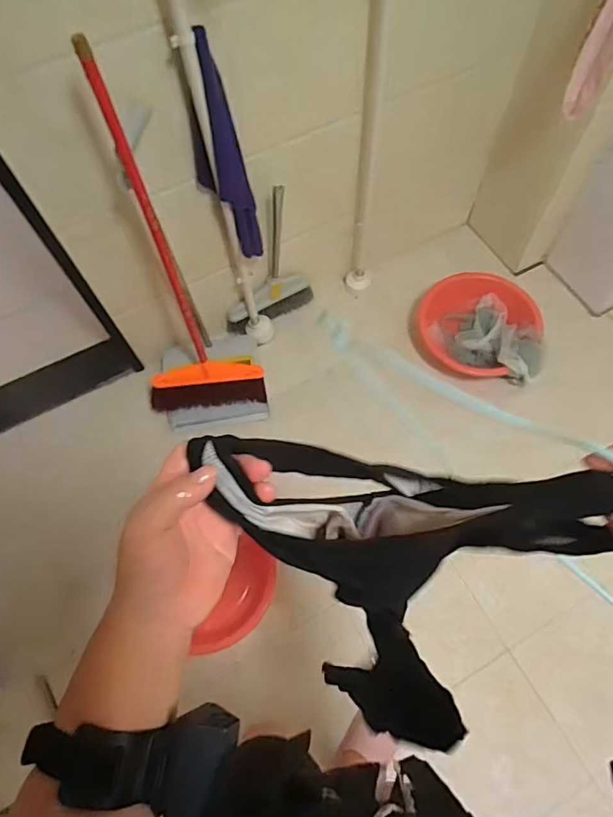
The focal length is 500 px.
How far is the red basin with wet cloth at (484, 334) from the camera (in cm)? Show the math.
Endpoints: (409, 325), (544, 325)
True size ≈ 40.6 cm
Size in pixels = 544 − 409 = 135 px
Distance = focal length × true size / size in pixels = 500 × 40.6 / 135 = 150.4 cm
